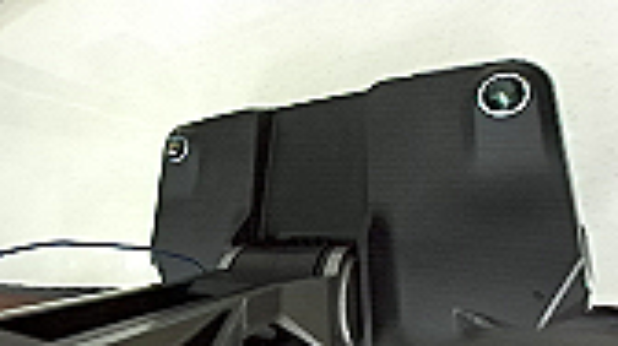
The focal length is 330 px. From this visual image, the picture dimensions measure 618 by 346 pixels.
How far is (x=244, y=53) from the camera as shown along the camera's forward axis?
0.948 metres

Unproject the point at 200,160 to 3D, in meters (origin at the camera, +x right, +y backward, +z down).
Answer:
(-0.199, -0.611, -0.023)

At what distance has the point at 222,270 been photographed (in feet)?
1.292

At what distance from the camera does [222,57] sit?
98.4 centimetres

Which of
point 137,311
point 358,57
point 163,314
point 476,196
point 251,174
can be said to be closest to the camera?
point 163,314

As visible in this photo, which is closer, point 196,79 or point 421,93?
point 421,93

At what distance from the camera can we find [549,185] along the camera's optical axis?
372 millimetres

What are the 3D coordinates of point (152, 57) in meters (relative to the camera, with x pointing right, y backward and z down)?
(-0.524, -1.114, -0.389)

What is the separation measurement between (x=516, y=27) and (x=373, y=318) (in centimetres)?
63.9

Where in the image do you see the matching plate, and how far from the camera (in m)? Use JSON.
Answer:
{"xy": [388, 204], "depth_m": 0.432}

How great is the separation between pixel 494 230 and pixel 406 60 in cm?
48.9

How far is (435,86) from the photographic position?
17.34 inches

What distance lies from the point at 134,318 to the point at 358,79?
695mm

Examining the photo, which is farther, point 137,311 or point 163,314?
point 137,311

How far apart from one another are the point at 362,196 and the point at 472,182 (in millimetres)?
146

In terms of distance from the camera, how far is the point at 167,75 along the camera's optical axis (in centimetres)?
107.6

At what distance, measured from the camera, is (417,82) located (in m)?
0.451

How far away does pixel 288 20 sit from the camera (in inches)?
35.28
